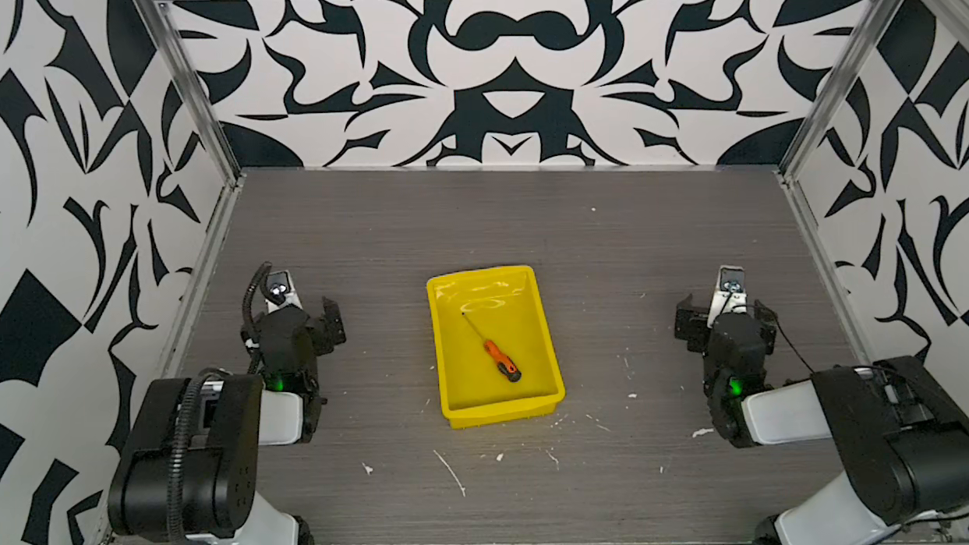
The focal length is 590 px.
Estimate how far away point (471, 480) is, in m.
0.841
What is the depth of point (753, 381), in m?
0.747
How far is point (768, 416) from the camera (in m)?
0.661
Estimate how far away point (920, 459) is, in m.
0.464
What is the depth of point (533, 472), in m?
0.850
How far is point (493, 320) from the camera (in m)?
0.999
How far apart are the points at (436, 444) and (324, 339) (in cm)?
22.9
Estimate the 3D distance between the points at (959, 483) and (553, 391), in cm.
48.3
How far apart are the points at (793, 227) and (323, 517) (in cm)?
98.4
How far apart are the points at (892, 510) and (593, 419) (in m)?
0.472
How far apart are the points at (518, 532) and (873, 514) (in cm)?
45.6
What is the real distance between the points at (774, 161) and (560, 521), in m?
0.894
